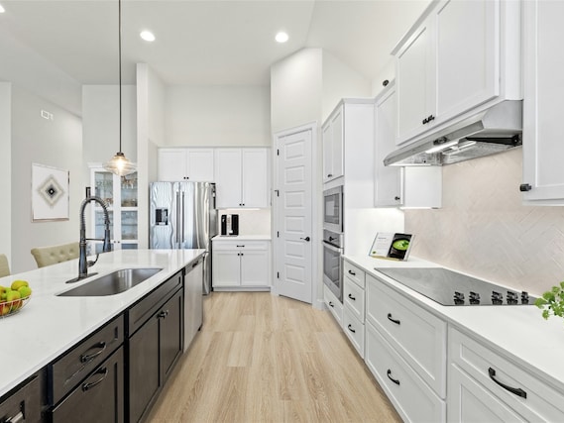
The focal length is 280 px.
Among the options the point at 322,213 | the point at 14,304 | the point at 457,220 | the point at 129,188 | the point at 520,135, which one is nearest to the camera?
the point at 14,304

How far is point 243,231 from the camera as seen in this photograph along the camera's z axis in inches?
197

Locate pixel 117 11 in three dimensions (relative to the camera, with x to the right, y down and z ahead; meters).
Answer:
(-1.85, -2.24, 3.01)

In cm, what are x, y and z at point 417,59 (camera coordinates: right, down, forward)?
(89, -100, 187)

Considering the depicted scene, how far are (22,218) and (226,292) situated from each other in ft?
13.0

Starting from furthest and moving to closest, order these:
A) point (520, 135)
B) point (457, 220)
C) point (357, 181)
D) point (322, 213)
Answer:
point (322, 213), point (357, 181), point (457, 220), point (520, 135)

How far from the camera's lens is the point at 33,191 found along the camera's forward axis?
499 cm

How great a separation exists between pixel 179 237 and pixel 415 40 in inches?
145

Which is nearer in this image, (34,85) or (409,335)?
(409,335)

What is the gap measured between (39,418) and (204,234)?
11.3ft

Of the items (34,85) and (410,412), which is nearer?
(410,412)

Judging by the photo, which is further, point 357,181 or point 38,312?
point 357,181

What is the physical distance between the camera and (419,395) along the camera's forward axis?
1487 millimetres

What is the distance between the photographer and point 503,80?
1.24m

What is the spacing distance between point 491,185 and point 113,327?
2.29 m

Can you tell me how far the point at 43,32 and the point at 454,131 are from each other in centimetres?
466

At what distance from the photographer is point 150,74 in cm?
420

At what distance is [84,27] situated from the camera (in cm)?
326

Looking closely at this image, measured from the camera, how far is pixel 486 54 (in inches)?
51.5

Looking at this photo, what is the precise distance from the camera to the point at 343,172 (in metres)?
2.91

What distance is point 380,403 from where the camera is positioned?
1955 mm

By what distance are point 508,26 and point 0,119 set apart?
654cm

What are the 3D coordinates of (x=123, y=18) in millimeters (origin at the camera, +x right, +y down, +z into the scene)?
(-1840, -2236, 3111)
